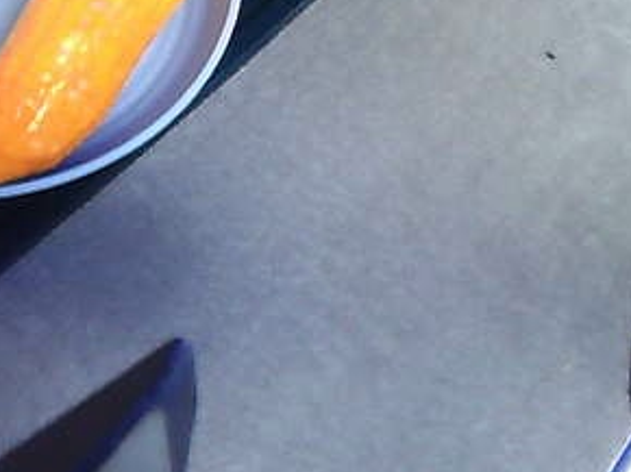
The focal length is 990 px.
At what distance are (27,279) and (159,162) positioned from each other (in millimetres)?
67

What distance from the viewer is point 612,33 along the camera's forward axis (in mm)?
479

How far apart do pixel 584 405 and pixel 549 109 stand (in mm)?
137

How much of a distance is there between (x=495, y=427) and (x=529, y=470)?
0.070ft

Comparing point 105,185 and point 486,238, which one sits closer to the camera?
point 105,185

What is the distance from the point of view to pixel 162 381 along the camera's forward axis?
0.369ft

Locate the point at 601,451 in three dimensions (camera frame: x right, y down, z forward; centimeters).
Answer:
(11.7, 8.8, 40.8)

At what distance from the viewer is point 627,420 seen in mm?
415

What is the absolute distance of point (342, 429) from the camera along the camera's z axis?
38.8cm

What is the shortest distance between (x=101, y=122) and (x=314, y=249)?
98 mm

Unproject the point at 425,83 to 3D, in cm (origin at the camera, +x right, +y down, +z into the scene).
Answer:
(5.0, -6.9, 44.5)

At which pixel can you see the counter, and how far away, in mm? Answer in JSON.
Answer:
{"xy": [577, 40], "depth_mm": 473}

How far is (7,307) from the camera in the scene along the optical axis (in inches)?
14.79

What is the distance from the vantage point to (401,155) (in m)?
0.430

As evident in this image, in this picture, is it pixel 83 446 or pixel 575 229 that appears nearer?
pixel 83 446

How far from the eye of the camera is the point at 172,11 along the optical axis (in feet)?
1.288

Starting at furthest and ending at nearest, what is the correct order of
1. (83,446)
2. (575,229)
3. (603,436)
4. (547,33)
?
(547,33) → (575,229) → (603,436) → (83,446)

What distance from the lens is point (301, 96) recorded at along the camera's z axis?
429 millimetres
